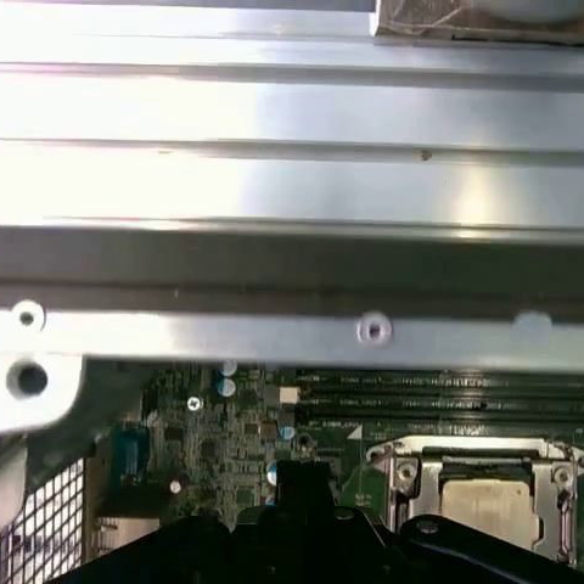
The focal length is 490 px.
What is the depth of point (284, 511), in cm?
12.2
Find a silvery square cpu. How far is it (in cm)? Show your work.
Position in the image: (489, 497)
Endpoints: (443, 485), (539, 520)
Apparent size = √((539 - 443)² + (520 - 485)²) = 102 px
Physical size ≈ 4.5 cm
Distance from the camera = focal length × physical size / apparent size = 490 × 4.5 / 102 = 21.6 cm
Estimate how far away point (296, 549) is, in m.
0.104
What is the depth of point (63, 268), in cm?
6.9
